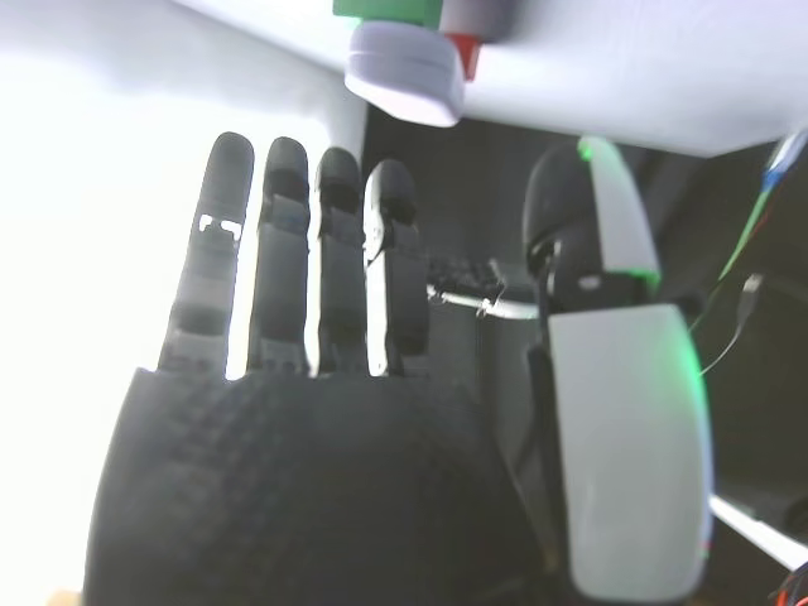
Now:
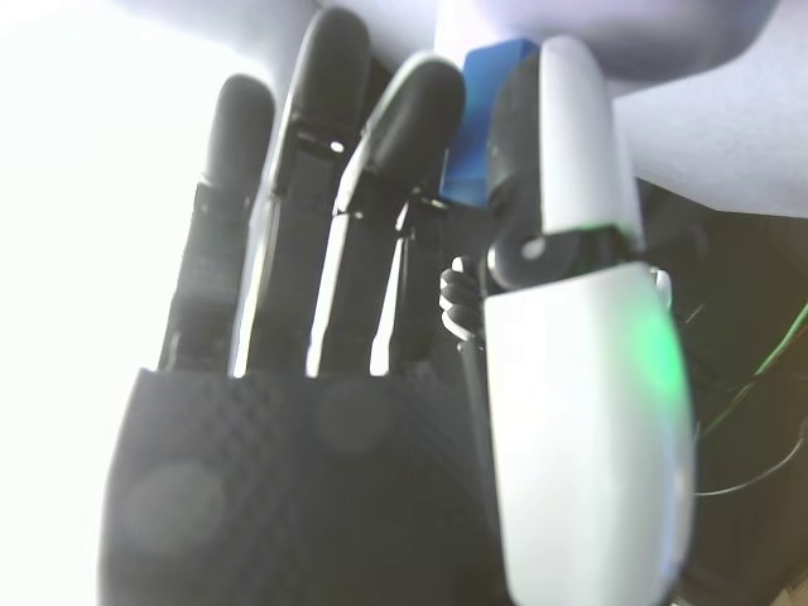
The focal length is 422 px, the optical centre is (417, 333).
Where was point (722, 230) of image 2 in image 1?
[720, 174]
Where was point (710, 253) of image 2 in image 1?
[713, 197]
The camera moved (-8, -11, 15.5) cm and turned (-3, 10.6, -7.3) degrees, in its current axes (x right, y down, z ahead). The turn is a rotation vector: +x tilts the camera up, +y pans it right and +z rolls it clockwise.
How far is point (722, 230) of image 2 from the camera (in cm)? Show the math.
Same point in image 1: (720, 174)
Lens distortion: too large to triangulate
Estimated depth ~ 78.9 cm
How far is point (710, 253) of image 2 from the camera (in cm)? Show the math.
Same point in image 1: (713, 197)
Lens distortion: small
With the camera's turn undone = (713, 197) rotated by (3, -10.6, 7.3) degrees = (627, 219)
Parallax in x = 627 - 710 = -83 px
Pixels from centre = 627 - 417 = 210 px
Depth = (focal length * move right - pixels from centre * move ahead) / parallax = (422 * (-8) - 210 * 15.5) / (-83) = (-3376 - 3255) / (-83) = -6631 / (-83) = 79.9 cm
